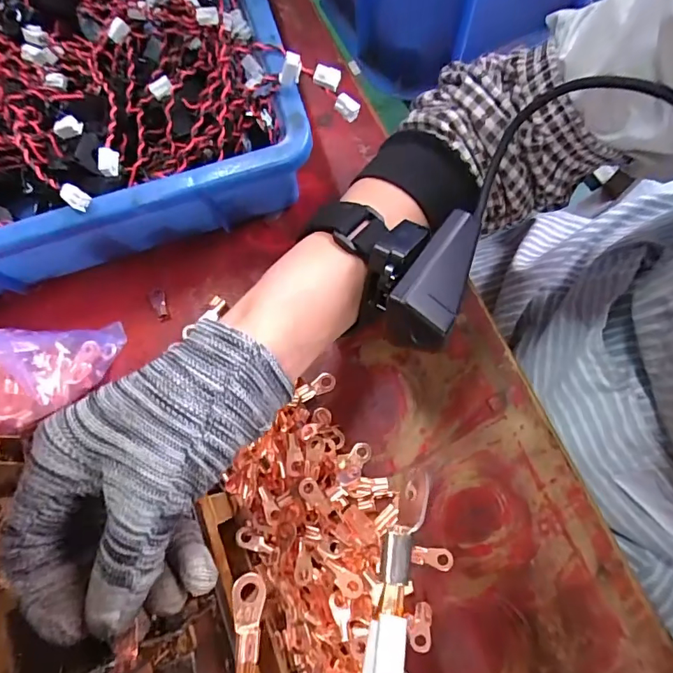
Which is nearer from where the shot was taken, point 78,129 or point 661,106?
point 661,106

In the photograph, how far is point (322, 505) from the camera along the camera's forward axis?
272 millimetres

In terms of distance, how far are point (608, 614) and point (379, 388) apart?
17.6 cm

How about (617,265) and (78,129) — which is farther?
(617,265)

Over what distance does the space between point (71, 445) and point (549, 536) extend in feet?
0.82

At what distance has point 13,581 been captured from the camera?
168 mm

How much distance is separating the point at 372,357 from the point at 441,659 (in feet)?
0.57

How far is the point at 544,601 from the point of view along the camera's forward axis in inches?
10.32

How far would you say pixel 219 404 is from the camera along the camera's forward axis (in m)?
0.17

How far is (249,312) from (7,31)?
0.32 meters

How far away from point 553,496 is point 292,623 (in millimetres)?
166

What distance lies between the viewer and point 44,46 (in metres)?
0.32

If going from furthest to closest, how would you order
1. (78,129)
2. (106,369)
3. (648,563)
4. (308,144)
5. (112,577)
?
1. (648,563)
2. (106,369)
3. (78,129)
4. (308,144)
5. (112,577)

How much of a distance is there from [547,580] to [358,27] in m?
0.42

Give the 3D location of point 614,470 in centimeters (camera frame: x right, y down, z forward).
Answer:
(20.0, 9.6, 33.8)

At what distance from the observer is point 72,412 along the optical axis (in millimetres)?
173

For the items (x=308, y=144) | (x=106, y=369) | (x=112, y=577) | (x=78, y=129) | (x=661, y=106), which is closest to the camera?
(x=112, y=577)

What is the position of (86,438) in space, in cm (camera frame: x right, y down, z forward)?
(-8.9, 3.7, 16.7)

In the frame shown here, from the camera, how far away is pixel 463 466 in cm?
28.2

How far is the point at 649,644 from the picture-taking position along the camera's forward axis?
9.92 inches

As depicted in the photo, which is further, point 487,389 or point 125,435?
point 487,389

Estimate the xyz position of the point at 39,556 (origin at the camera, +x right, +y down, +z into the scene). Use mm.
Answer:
(-109, 81, 172)

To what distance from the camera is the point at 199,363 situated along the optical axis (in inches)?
6.92
